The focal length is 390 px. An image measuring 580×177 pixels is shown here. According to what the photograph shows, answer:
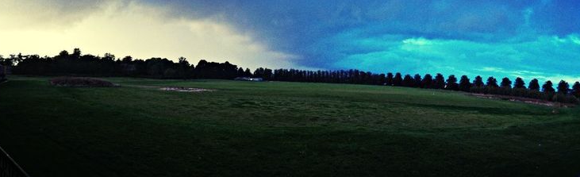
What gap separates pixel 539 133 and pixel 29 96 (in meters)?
21.7

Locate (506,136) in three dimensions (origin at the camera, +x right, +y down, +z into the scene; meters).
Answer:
(6.67, 1.49, 11.94)

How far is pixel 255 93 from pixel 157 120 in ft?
54.6

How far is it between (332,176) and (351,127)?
5674 millimetres

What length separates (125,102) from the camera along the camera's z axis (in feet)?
59.7

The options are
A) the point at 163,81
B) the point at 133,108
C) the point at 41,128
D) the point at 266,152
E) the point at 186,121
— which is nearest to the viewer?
the point at 266,152

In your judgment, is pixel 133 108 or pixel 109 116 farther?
pixel 133 108

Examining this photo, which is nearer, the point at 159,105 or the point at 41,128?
the point at 41,128

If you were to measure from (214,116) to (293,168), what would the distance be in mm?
7646

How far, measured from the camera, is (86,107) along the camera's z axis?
15565 millimetres

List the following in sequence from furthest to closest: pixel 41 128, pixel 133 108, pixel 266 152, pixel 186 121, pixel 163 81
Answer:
pixel 163 81 > pixel 133 108 > pixel 186 121 > pixel 41 128 > pixel 266 152

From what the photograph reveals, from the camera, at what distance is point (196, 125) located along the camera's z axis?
12.2 m

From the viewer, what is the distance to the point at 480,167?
26.5 ft

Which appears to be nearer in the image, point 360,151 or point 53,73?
point 360,151

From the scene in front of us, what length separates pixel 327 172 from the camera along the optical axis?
742cm

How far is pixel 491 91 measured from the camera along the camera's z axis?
141 feet

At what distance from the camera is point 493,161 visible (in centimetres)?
861

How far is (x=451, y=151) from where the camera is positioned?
938cm

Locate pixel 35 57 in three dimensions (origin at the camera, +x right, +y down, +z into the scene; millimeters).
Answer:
(-39635, -4810, 61457)

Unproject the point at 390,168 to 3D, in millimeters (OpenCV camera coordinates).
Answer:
(2027, 1611, 7817)

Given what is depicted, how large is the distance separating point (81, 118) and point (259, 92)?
745 inches

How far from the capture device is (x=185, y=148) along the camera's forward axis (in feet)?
30.0

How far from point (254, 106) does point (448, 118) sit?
28.4 feet
